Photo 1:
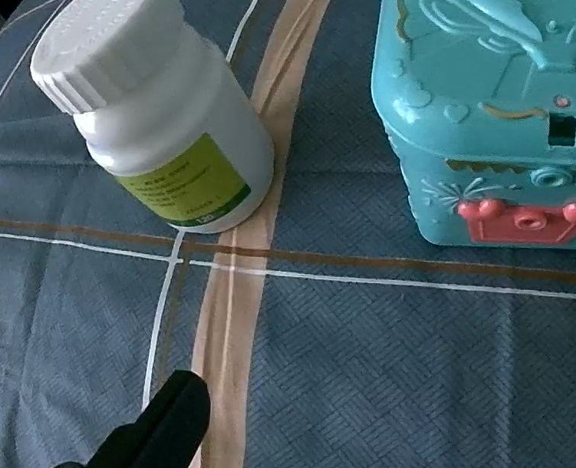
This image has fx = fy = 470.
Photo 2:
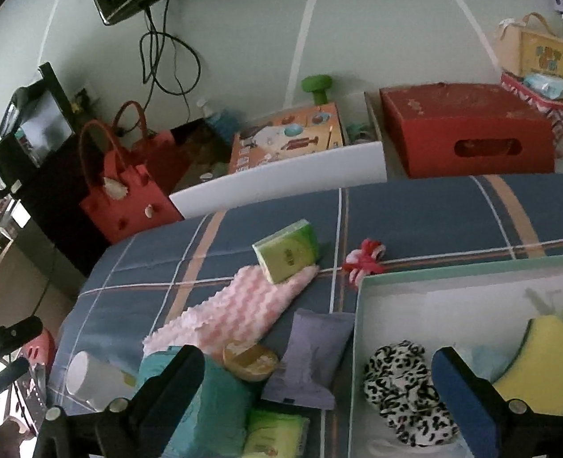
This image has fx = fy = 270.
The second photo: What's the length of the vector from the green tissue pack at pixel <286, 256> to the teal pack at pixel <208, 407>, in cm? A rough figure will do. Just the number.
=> 17
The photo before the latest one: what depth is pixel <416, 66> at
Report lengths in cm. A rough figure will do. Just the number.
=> 9
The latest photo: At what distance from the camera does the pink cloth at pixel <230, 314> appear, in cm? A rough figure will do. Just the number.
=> 28
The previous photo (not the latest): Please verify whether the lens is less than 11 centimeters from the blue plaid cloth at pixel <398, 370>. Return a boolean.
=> false
